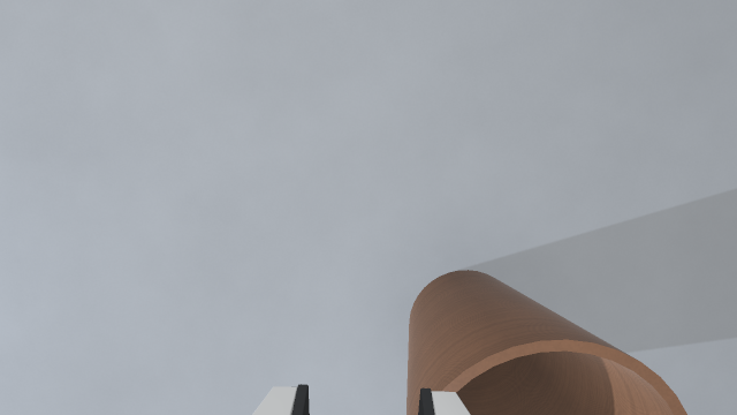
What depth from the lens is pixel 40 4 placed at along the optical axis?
0.188 meters

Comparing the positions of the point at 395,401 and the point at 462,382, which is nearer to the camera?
the point at 462,382

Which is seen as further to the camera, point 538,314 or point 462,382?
point 538,314

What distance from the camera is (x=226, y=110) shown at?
7.69 inches

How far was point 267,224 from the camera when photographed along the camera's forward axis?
203 millimetres

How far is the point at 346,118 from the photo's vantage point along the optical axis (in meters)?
0.196

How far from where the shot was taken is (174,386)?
214 millimetres

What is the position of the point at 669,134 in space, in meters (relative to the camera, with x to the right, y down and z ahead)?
(0.138, -0.033, 0.199)

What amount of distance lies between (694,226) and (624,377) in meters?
0.119

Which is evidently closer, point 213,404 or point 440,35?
point 440,35

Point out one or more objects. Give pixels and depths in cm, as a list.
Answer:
- cup (507, 327): 12.0 cm

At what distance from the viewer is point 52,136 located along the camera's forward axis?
0.196 meters

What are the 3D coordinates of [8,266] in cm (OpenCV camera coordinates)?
(-16.9, 2.8, 20.4)

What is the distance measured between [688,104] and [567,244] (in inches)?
3.24

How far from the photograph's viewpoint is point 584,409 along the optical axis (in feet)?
0.504

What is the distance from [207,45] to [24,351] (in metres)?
0.171

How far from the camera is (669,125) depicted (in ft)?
0.650
